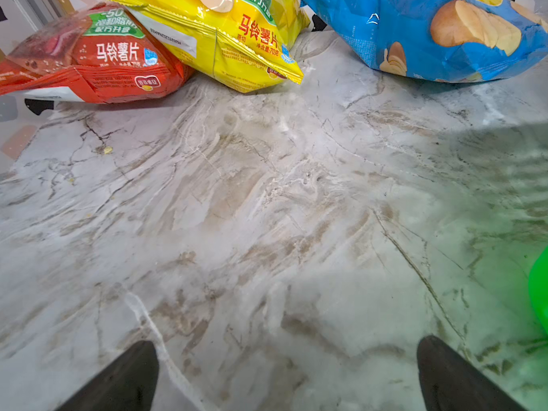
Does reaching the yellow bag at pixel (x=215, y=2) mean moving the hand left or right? left
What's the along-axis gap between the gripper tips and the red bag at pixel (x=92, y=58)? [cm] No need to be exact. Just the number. 19
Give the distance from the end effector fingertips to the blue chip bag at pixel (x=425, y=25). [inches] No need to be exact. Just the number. 10
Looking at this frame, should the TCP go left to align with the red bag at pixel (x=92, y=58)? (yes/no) Yes.
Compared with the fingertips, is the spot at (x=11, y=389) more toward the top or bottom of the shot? Bottom.
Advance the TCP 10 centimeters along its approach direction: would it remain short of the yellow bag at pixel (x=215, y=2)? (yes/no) Yes.
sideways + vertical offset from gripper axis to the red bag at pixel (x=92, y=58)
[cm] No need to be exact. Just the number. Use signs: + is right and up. [-16, 8]
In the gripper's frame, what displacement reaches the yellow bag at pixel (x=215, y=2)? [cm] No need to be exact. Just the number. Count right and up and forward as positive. [-6, 12, 20]
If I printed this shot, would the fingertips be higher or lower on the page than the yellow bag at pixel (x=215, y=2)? Lower.
